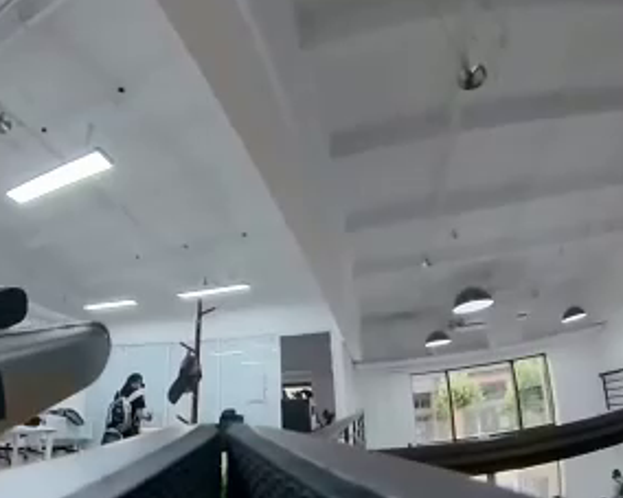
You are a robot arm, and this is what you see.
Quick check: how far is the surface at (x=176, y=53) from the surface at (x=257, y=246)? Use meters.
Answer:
3.48 m.
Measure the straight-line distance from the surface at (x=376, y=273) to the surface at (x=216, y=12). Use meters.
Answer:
5.49 m.
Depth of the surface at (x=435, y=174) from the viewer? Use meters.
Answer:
4.14 m.
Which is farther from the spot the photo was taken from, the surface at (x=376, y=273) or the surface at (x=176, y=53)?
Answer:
The surface at (x=376, y=273).
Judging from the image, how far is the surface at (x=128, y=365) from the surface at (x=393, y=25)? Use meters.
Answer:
6.71 m.
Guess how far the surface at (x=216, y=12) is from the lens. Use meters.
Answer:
0.84 m.
